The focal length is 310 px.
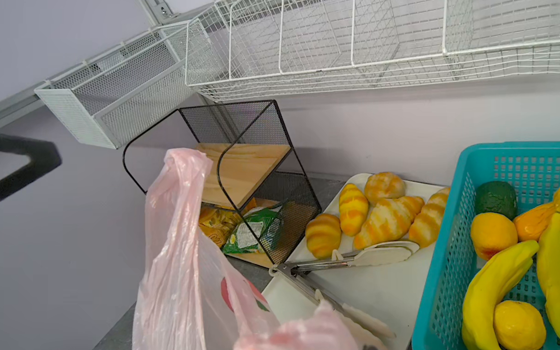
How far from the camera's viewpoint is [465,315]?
1.077ft

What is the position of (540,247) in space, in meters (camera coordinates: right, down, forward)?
(0.351, 0.092, 0.354)

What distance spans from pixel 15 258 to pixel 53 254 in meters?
0.049

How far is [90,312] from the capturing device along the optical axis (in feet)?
2.357

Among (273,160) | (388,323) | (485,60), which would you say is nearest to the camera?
(485,60)

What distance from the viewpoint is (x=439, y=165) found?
56.6 cm

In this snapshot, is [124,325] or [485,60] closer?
[485,60]

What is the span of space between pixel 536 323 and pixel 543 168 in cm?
23.2

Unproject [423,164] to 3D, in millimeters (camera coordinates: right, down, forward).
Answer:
(293, -21, 590)

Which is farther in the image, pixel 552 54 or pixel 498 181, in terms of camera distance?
pixel 498 181

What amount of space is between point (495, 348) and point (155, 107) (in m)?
0.633

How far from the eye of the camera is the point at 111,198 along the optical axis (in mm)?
732

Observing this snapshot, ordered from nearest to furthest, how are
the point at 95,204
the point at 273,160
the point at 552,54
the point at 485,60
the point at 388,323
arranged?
the point at 552,54
the point at 485,60
the point at 388,323
the point at 273,160
the point at 95,204

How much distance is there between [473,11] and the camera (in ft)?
1.266

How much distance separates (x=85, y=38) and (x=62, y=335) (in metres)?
0.534

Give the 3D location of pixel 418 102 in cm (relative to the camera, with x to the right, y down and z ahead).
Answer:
(24.9, -12.3, 52.4)

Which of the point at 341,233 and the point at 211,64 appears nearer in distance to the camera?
the point at 341,233

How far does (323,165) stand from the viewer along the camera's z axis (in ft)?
2.598

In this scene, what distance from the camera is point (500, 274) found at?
33.3 centimetres

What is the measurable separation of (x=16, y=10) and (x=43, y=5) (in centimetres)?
3.9

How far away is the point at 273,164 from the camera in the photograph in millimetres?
570

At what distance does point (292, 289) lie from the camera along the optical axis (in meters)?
0.547

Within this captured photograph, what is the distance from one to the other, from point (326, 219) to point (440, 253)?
0.259m
